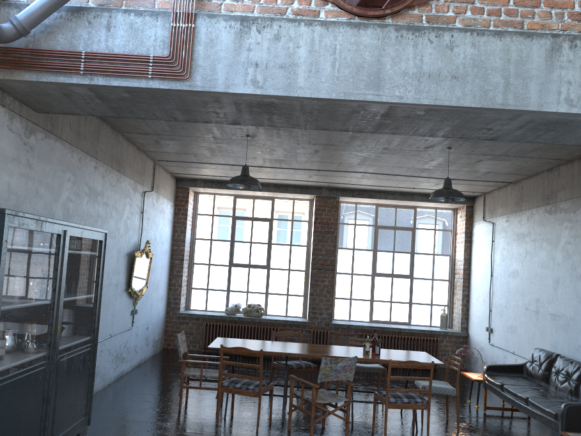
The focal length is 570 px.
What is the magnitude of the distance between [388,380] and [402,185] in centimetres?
599

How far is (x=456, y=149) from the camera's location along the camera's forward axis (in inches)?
330

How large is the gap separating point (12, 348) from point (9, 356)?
0.22 feet

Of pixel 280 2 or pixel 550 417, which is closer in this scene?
pixel 280 2

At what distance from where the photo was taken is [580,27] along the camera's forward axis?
16.1ft

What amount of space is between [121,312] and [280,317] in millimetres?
4878

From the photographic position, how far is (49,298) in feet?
16.5

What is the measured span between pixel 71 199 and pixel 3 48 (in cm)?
245

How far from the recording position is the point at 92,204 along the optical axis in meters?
7.59

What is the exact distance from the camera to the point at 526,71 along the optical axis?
4.75 meters

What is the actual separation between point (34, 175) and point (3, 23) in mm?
1758

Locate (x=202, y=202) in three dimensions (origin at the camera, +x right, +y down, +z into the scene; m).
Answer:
(-2.16, -0.38, 13.83)

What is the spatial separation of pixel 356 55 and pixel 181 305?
30.6 ft

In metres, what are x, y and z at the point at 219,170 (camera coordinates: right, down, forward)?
(-1.45, -0.97, 11.57)

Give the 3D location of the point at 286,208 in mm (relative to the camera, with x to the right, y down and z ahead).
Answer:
(-95, -240, 13826)

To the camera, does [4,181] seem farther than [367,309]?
No

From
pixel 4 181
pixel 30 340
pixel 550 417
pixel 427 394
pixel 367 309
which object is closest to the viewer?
pixel 30 340

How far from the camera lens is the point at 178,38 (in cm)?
476

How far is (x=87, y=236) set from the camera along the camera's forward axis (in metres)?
5.85

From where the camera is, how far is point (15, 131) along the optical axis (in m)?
5.37

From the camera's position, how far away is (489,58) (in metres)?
4.76

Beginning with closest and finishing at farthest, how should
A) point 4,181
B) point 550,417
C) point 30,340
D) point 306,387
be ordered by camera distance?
point 30,340 → point 4,181 → point 550,417 → point 306,387
